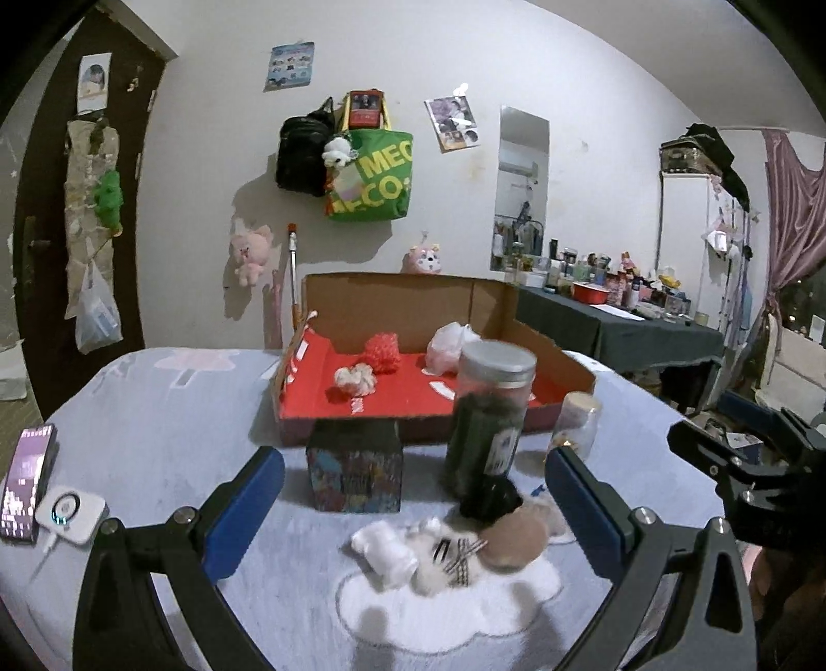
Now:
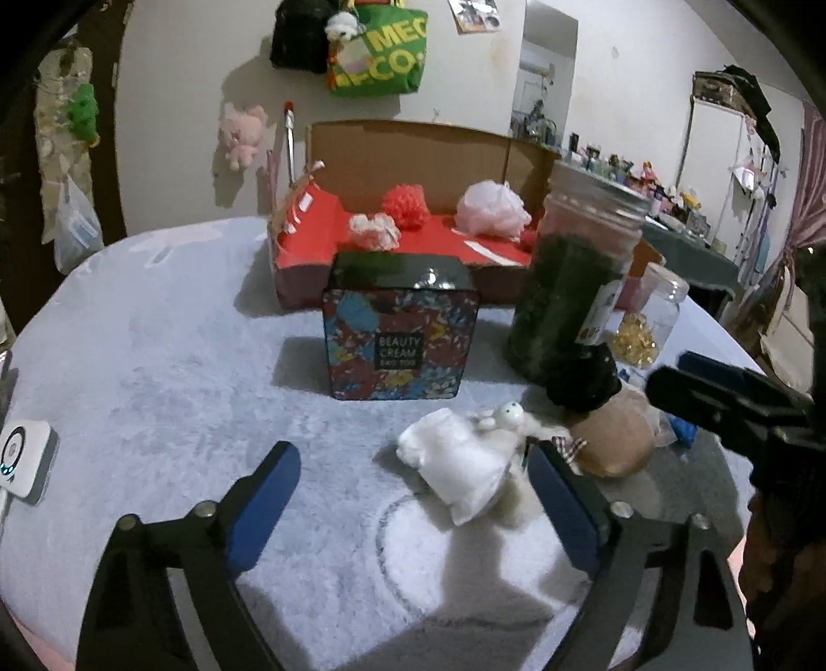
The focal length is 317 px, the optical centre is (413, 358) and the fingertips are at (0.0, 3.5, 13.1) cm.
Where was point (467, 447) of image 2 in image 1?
[392, 543]
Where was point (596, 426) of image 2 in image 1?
[497, 531]
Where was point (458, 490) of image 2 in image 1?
[384, 567]
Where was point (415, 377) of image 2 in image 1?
[368, 500]
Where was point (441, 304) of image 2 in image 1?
[378, 458]
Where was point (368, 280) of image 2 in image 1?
[335, 439]
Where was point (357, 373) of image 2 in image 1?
[331, 496]
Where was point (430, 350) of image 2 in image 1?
[375, 484]
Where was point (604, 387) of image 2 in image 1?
[494, 507]
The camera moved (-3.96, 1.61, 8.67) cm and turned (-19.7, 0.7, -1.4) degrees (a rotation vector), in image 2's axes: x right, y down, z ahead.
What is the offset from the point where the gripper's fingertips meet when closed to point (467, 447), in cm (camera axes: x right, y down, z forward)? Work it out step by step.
Match in image 1: (392, 543)
Lens distortion: significant, but it mostly cancels in the depth
Corrected for the turn = (392, 543) rotated by (19.7, -0.7, 1.4) degrees = (388, 417)
Disparity in x = 388 - 467 = -79 px
Pixels from centre = 388 - 413 = -25 px
Depth = (focal length * move right - pixels from centre * move ahead) / disparity = (317 * (-3.96) - (-25) * 8.67) / (-79) = (-1255.32 - (-216.75)) / (-79) = -1038.57 / (-79) = 13.1 cm
Right of the camera ~ 2.3 cm
Down from the camera ~ 3.9 cm
From the fingertips = (right, down, depth) - fingertips = (2.3, 3.9, 13.1) - (0.0, 3.5, 13.1) = (2.3, 0.4, 0.0) cm
If I closed now, would that point be between the fingertips? maybe
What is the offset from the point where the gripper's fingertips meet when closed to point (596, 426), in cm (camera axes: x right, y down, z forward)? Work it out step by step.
Match in image 1: (497, 531)
Lens distortion: too large to triangulate
Depth by eye ~ 14.4 cm
Right of the camera ~ 9.6 cm
Down from the camera ~ 3.6 cm
From the fingertips = (right, down, depth) - fingertips = (9.6, 3.6, 14.4) - (0.0, 3.5, 13.1) = (9.6, 0.1, 1.3) cm
If I closed now, would that point be between the fingertips? no
